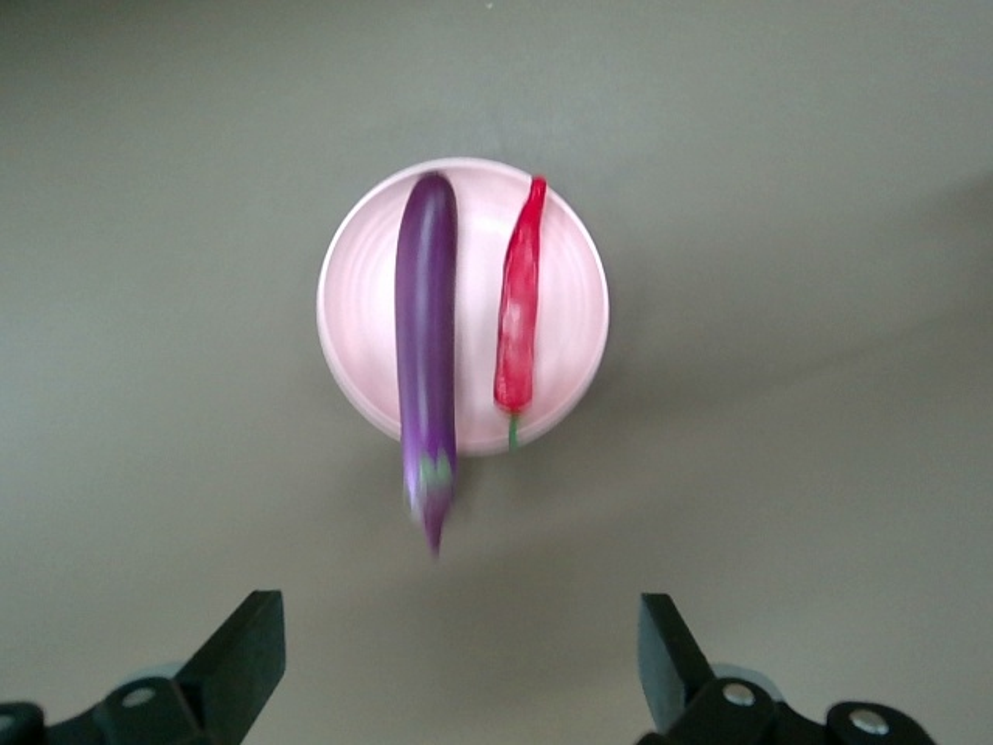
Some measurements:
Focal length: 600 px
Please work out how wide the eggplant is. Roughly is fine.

4 centimetres

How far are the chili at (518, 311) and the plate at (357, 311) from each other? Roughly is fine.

11 centimetres

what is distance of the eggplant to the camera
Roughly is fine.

39 centimetres

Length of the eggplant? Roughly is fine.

24 centimetres

